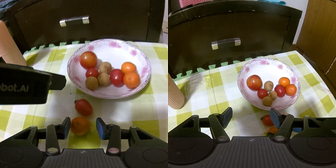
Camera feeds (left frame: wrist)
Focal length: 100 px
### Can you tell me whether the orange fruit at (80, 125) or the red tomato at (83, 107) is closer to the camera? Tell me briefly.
the orange fruit

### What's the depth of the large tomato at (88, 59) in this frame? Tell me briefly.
The large tomato at (88, 59) sits about 209 mm away.

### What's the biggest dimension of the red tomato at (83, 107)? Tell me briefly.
Maybe 37 mm.

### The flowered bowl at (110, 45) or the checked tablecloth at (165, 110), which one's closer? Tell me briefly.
It looks like the checked tablecloth is nearer.

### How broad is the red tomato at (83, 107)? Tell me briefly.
It's about 26 mm across.

